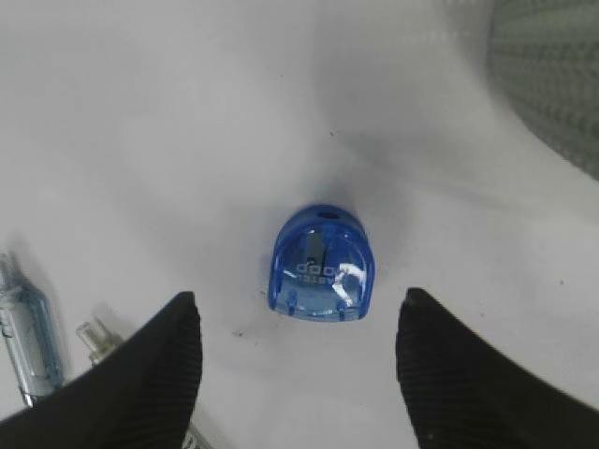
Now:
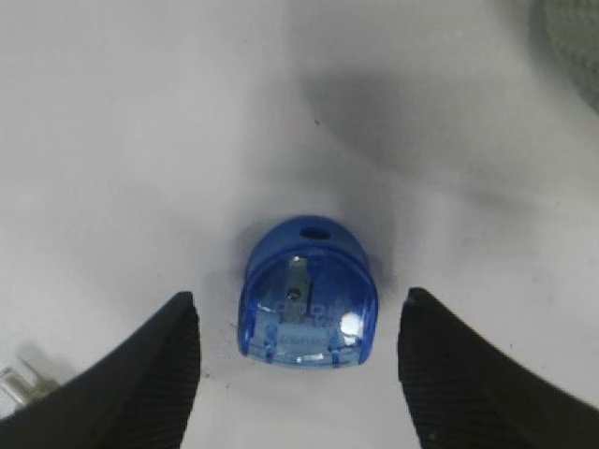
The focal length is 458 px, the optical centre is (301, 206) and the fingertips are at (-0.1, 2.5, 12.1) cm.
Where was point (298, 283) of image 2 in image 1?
[314, 251]
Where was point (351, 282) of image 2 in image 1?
[354, 251]
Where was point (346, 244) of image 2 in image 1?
[351, 223]
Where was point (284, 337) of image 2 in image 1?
[303, 294]
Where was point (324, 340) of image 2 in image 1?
[333, 296]
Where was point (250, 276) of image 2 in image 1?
[279, 245]
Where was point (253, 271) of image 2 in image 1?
[281, 241]
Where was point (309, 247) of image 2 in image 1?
[323, 223]
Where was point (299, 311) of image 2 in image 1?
[315, 271]
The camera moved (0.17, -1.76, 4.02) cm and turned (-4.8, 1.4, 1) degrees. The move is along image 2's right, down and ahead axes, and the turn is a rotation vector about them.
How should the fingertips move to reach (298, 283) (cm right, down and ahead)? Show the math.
In image 1: (314, 251)
Lens distortion: small
With the camera's turn undone = (314, 251) rotated by (4.8, -1.4, -1) degrees = (303, 212)
Disparity in y = 212 − 283 = -71 px
Pixels from centre = 212 − 206 = 6 px
Depth = (focal length × move down − pixels from centre × move ahead) ÷ disparity = (458 × (-1.76) − 6 × 4.02) ÷ (-71) = (-806.08 − 24.12) ÷ (-71) = -830.2 ÷ (-71) = 11.7 cm
Right of the camera = (x − centre x) × depth ÷ focal length = (298 − 301) × 11.7 ÷ 458 = -0.1 cm
Down from the camera = (y − centre y) × depth ÷ focal length = (283 − 206) × 11.7 ÷ 458 = 2.0 cm
Offset = (right, down, depth) − fingertips = (-0.1, 2.0, 11.7) − (-0.1, 2.5, 12.1) = (0.0, -0.5, -0.4) cm
Between the fingers? yes
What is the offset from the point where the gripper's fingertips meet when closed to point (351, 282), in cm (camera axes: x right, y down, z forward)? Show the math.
In image 1: (354, 251)
Lens distortion: small
With the camera's turn undone = (354, 251) rotated by (4.8, -1.4, -1) degrees = (343, 212)
Disparity in y = 212 − 282 = -70 px
Pixels from centre = 212 − 206 = 6 px
Depth = (focal length × move down − pixels from centre × move ahead) ÷ disparity = (458 × (-1.76) − 6 × 4.02) ÷ (-70) = (-806.08 − 24.12) ÷ (-70) = -830.2 ÷ (-70) = 11.9 cm
Right of the camera = (x − centre x) × depth ÷ focal length = (351 − 301) × 11.9 ÷ 458 = 1.3 cm
Down from the camera = (y − centre y) × depth ÷ focal length = (282 − 206) × 11.9 ÷ 458 = 2.0 cm
Offset = (right, down, depth) − fingertips = (1.3, 2.0, 11.9) − (-0.1, 2.5, 12.1) = (1.4, -0.5, -0.2) cm
Between the fingers? yes
